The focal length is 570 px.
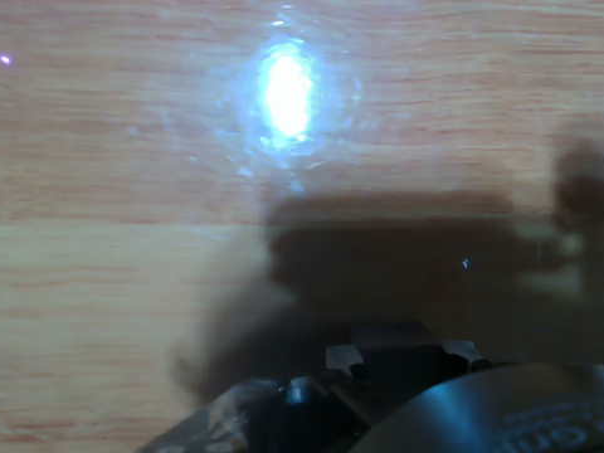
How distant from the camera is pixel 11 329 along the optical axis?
0.741ft

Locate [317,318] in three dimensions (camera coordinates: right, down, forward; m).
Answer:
(0.006, 0.037, 0.228)

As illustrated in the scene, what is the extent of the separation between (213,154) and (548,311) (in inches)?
5.78

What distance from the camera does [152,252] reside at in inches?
8.79

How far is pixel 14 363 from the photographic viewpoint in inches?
8.97

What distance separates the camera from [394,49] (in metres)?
0.22

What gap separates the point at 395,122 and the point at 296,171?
0.04 m

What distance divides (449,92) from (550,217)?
2.48 inches

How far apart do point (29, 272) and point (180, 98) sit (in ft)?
0.30

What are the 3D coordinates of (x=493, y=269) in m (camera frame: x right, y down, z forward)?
(0.076, 0.017, 0.227)

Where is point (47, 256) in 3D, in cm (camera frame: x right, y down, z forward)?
(-9.9, 1.2, 22.3)

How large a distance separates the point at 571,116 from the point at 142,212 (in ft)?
0.56

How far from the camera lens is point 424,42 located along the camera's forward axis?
21.6cm

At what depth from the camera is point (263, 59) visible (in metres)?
0.21

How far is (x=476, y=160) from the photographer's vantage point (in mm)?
221

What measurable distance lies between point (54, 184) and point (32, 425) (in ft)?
0.33

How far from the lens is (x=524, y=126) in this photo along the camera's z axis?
0.22 m

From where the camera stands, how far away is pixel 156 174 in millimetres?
220
